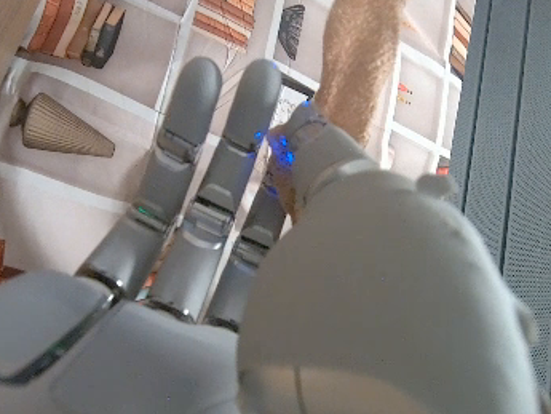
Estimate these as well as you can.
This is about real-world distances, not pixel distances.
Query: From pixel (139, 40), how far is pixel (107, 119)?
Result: About 13.5 cm, straight-line.
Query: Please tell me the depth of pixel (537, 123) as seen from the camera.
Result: Close to 148.4 cm.
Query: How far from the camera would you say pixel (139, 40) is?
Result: It's roughly 58.9 cm from the lens.
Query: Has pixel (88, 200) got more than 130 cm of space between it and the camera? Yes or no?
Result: no
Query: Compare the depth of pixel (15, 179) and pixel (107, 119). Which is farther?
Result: Pixel (107, 119) sits farther back.
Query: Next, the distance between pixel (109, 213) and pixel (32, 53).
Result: I'd say 23.6 cm.
